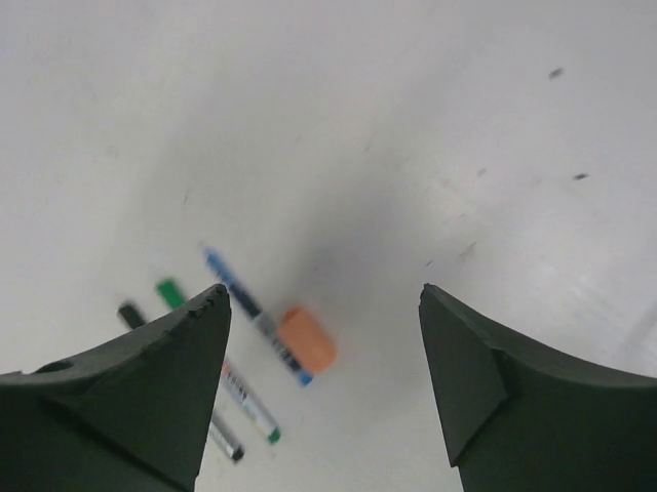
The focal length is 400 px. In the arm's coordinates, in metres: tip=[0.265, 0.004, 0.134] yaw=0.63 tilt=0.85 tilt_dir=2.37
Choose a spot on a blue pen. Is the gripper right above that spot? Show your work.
Blue pen: at (265, 325)
Where the gripper would land: (361, 267)
Gap right in the picture ≈ -0.064 m
Gap up in the picture ≈ -0.041 m
Picture right, in the arm's axes = (cos(yaw), sin(yaw)) = (cos(0.63), sin(0.63)) = (0.808, 0.589)
Picture up, in the arm's axes = (-sin(yaw), cos(yaw)) = (-0.589, 0.808)
Move = gap right · picture right + gap up · picture up = -0.064 · (0.808, 0.589) + (-0.041) · (-0.589, 0.808) = (-0.028, -0.071) m
Goal = tip + move = (0.265, 0.004) + (-0.028, -0.071) = (0.237, -0.067) m
Distance to move = √((-0.028)² + (-0.071)²) = 0.076 m
Lined up (within 0.02 m)? 0.076 ≥ 0.02, so no
